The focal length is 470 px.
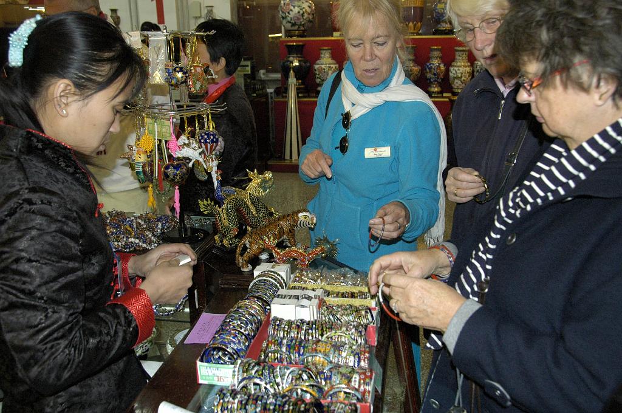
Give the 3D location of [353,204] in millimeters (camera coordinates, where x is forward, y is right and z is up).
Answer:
(1934, 177, 6)

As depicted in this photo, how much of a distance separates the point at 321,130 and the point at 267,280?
0.90 metres

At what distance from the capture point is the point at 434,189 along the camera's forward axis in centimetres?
182

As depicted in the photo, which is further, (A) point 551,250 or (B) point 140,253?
(B) point 140,253

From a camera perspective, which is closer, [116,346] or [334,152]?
[116,346]

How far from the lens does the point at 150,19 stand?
6.45 m

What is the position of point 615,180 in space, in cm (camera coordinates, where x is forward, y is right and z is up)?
(86, 56, 5)

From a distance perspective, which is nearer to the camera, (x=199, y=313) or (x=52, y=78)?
(x=52, y=78)

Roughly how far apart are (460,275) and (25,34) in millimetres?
1220

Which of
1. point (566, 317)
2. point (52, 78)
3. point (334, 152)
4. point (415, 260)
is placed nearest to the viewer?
point (566, 317)

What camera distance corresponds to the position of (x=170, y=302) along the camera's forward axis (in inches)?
56.4

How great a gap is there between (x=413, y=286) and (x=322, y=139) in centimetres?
111

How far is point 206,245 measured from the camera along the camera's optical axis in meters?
2.07

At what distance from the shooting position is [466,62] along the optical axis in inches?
219

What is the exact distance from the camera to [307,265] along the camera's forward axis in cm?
181

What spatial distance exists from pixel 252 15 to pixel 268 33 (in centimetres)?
34

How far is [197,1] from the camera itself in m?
6.47

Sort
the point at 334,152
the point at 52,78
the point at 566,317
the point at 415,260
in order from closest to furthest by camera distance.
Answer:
the point at 566,317
the point at 52,78
the point at 415,260
the point at 334,152

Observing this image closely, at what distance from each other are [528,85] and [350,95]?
1035 millimetres

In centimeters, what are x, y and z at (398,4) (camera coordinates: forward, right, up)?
(188, 35, 81)

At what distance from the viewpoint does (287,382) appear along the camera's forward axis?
109 cm

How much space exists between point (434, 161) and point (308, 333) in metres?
0.92

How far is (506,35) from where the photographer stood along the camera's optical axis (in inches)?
39.6
